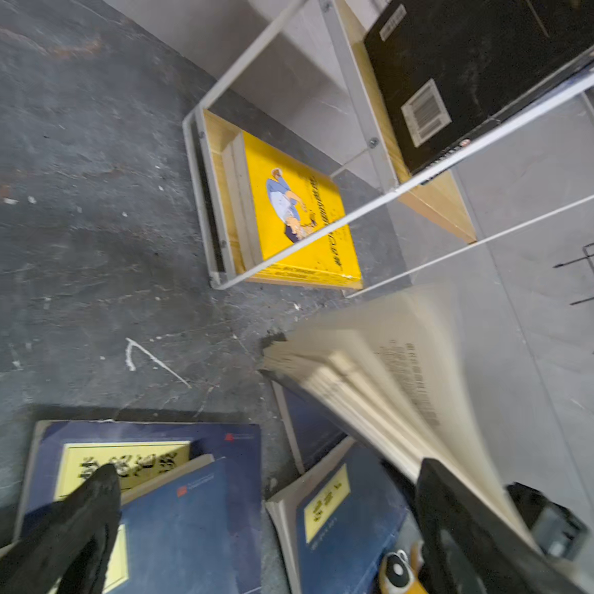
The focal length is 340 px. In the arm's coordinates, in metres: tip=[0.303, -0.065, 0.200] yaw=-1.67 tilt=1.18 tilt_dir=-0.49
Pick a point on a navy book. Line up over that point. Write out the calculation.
Navy book: at (147, 448)
Going straight down, the gripper lands at: (56, 507)
Offset right in the image ≈ 0.047 m
Offset up in the image ≈ 0.035 m
Image right, in the arm's axes = (cos(yaw), sin(yaw)) = (cos(-1.67), sin(-1.67)) = (-0.099, -0.995)
Image up, in the arm's axes = (-sin(yaw), cos(yaw)) = (0.995, -0.099)
Move = offset right × image right + offset up × image up = 0.047 × (-0.099, -0.995) + 0.035 × (0.995, -0.099) = (0.030, -0.050) m
Goal = tip + move = (0.303, -0.065) + (0.030, -0.050) = (0.333, -0.115) m
Length of the move = √(0.030² + (-0.050)²) = 0.058 m
Lined up before moving (within 0.02 m)? 0.058 ≥ 0.02, so no
